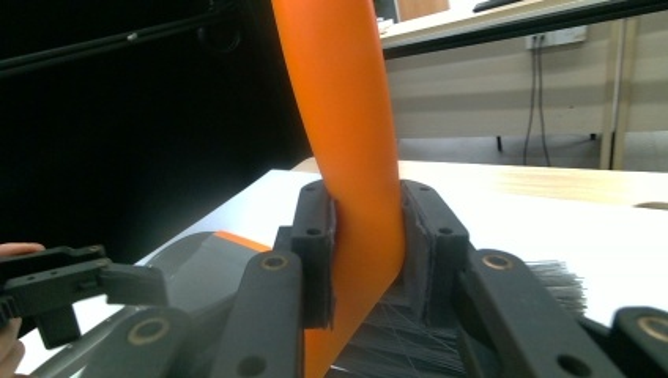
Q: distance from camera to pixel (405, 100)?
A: 157.1 cm
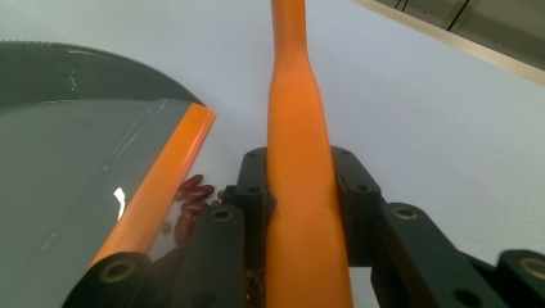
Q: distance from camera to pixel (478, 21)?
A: 112.8 cm
